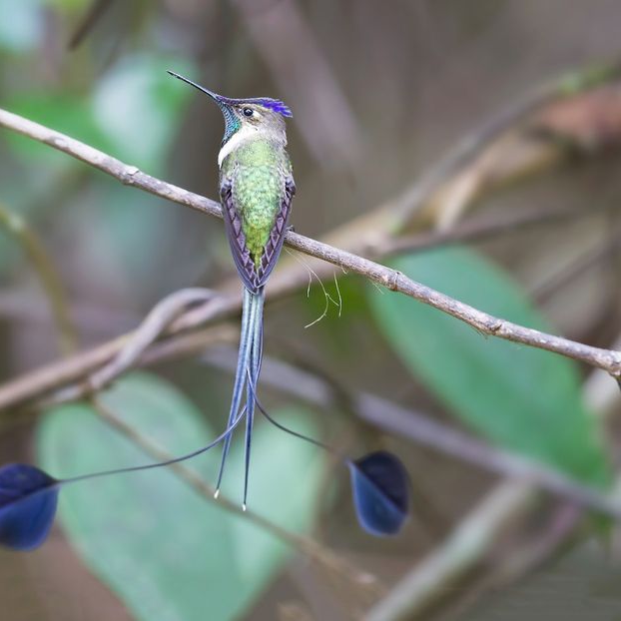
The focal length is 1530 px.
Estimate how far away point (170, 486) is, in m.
0.582
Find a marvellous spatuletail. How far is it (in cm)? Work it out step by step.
Pixel: (253, 227)
Edge pixels: (244, 508), (256, 98)
Size in pixels = sqrt((256 - 244)^2 + (508 - 98)^2) = 410 px
Real size ≈ 10.7 cm
Distance = focal length * real size / size in pixels = 1530 * 10.7 / 410 = 39.9 cm
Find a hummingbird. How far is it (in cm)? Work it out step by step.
Pixel: (254, 263)
Edge pixels: (34, 546), (290, 111)
Size in pixels = sqrt((290 - 34)^2 + (546 - 111)^2) = 505 px
Real size ≈ 13.3 cm
Distance = focal length * real size / size in pixels = 1530 * 13.3 / 505 = 40.3 cm
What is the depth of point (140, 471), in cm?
58.1
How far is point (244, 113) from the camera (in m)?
0.424
